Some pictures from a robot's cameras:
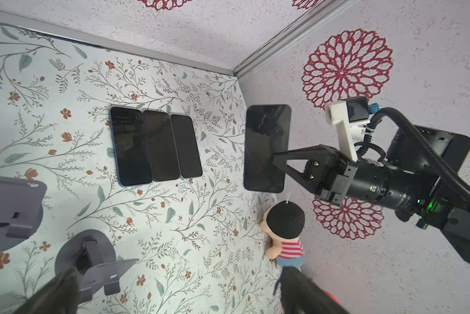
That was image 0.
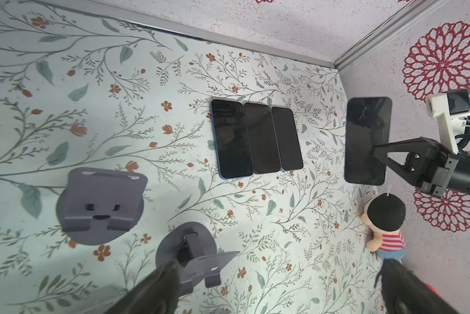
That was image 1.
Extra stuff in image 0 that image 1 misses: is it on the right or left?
right
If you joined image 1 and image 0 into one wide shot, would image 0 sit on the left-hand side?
no
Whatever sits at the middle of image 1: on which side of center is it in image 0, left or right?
left
